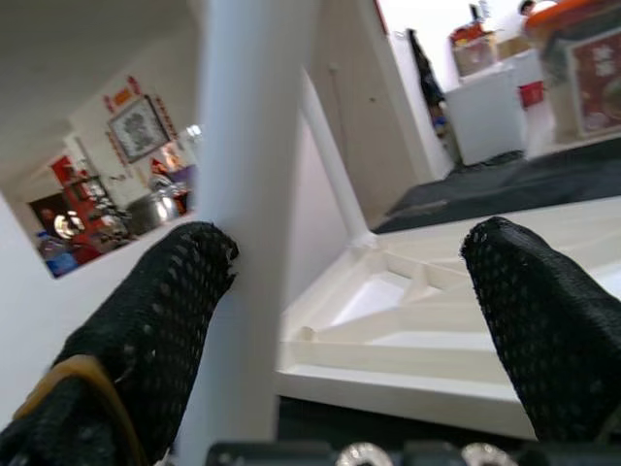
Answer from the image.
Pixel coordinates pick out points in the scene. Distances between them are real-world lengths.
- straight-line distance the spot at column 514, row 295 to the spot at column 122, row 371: 71 millimetres
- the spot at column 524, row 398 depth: 74 millimetres
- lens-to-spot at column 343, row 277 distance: 604 millimetres
